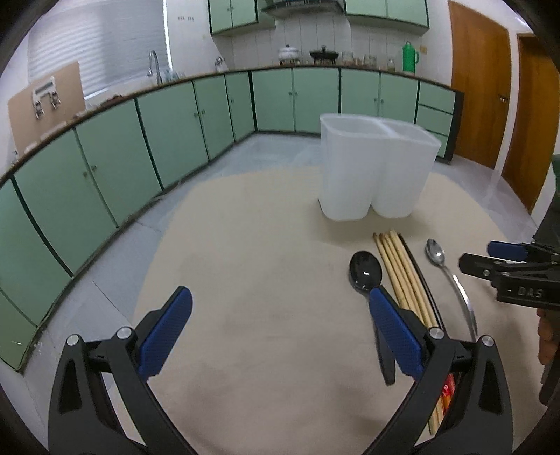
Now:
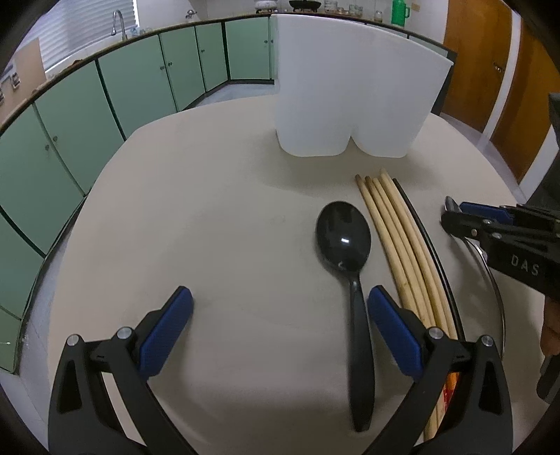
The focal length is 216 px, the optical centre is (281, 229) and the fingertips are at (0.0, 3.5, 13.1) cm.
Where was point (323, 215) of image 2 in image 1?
[353, 261]
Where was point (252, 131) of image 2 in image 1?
[299, 198]
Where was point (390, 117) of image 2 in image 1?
[397, 189]
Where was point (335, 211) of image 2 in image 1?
[361, 256]
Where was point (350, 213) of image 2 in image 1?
[369, 259]
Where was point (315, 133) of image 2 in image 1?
[347, 203]
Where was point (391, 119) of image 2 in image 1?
[398, 190]
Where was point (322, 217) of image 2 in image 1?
[353, 260]
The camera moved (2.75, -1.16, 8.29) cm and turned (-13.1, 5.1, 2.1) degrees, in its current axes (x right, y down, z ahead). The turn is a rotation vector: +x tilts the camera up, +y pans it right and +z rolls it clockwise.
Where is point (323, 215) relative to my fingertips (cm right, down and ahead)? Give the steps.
Match in image 1: (353, 261)
Lens distortion: small
With the camera's turn undone = (353, 261) rotated by (13.1, -5.1, -2.1) degrees = (332, 209)
Disparity in x = 332 - 323 = 9 px, too small to triangulate
Estimated depth ~ 12.9 cm
Right of the camera = (x - centre x) * depth / focal length = (323 - 281) * 12.9 / 216 = 2.5 cm
Down from the camera = (y - centre y) * depth / focal length = (215 - 229) * 12.9 / 216 = -0.8 cm
Offset = (right, down, depth) - fingertips = (2.5, -0.8, 12.9) - (0.0, 3.5, 13.1) = (2.5, -4.3, -0.2) cm
Would closing now pinch that exact spot? no
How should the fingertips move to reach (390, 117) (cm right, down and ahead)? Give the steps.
Match in image 1: (397, 189)
Lens distortion: too large to triangulate
Estimated depth ~ 15.4 cm
Right of the camera ~ 9.6 cm
Down from the camera ~ -9.9 cm
Offset = (right, down, depth) - fingertips = (9.6, -9.9, 15.4) - (0.0, 3.5, 13.1) = (9.6, -13.4, 2.3) cm
Would closing now pinch that exact spot? no
